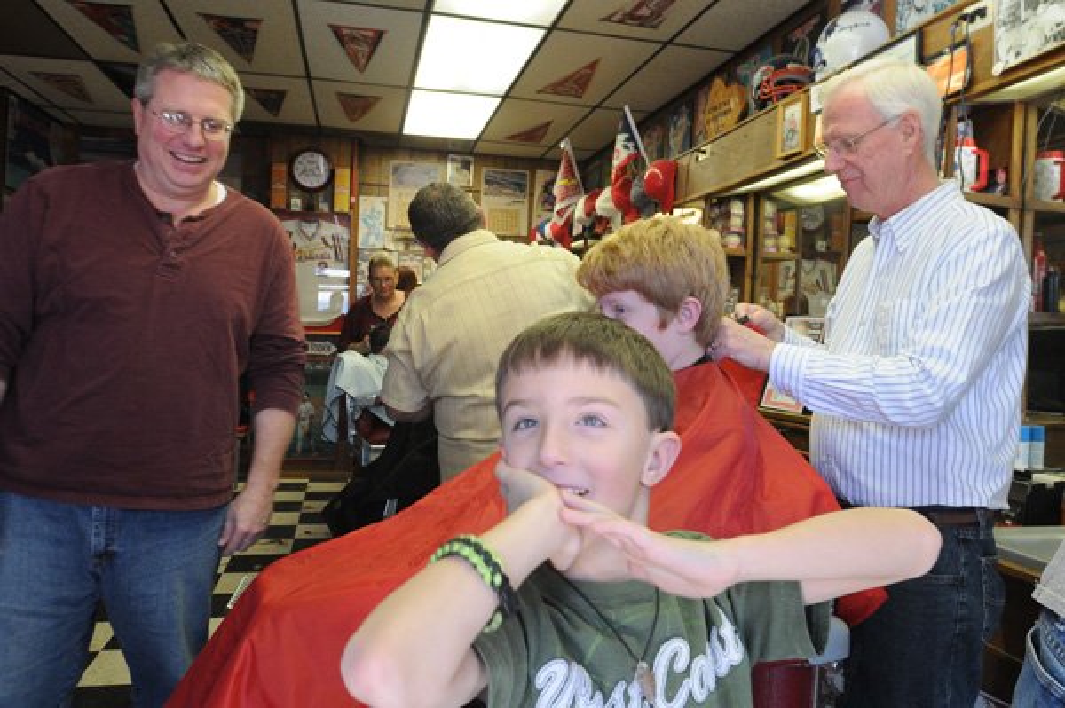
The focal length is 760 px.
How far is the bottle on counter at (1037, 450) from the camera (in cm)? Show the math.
Opposite edges: (1038, 425), (1036, 470)
Physical size ≈ 14.2 cm
Apparent size = √((1038 - 1036)² + (470 - 425)²) = 45 px
Distance = focal length · physical size / apparent size = 760 · 14.2 / 45 = 239.8 cm
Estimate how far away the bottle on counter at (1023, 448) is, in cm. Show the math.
Opposite edges: (1023, 424), (1021, 471)
Physical size ≈ 14.4 cm
Apparent size = √((1023 - 1021)² + (471 - 424)²) = 47 px
Distance = focal length · physical size / apparent size = 760 · 14.4 / 47 = 232.9 cm
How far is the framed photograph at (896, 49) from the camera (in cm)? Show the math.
Opposite edges: (869, 59), (920, 59)
Physical size ≈ 17.3 cm
Apparent size = 920 - 869 = 51 px
Distance = focal length · physical size / apparent size = 760 · 17.3 / 51 = 257.8 cm
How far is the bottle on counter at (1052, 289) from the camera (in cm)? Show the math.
Opposite edges: (1053, 266), (1053, 312)
Physical size ≈ 14.8 cm
Apparent size = 312 - 266 = 46 px
Distance = focal length · physical size / apparent size = 760 · 14.8 / 46 = 244.5 cm
